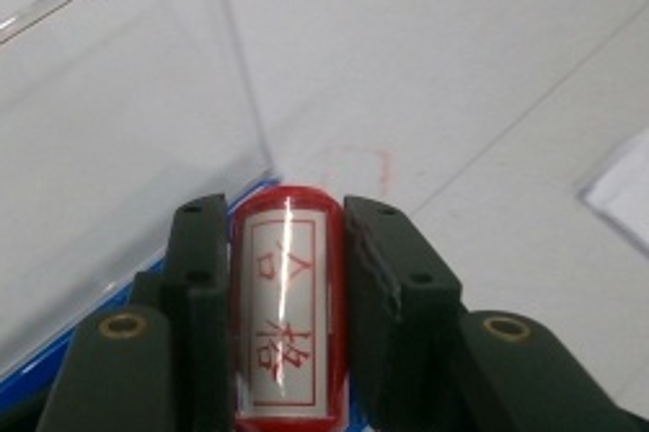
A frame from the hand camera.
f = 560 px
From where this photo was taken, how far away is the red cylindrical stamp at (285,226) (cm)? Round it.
~11 centimeters
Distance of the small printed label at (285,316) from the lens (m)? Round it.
~0.10 meters
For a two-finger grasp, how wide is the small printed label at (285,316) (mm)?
~15 millimeters
